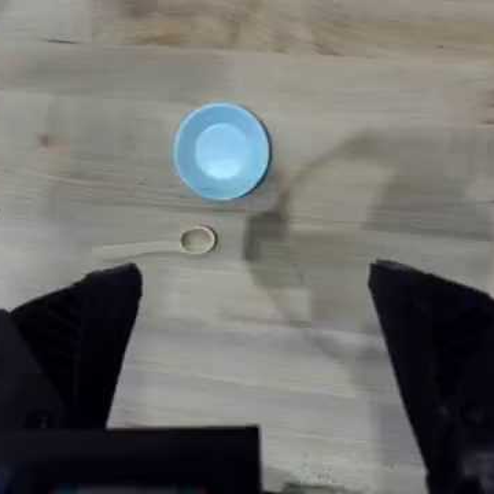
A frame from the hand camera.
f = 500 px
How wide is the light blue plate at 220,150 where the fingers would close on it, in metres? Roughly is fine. 0.08 metres
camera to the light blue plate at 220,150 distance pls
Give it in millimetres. Its depth is about 416 millimetres.
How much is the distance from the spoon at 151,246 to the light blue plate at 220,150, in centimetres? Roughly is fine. Close to 10 centimetres.
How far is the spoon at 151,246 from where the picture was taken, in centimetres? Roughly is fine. Maybe 44 centimetres.
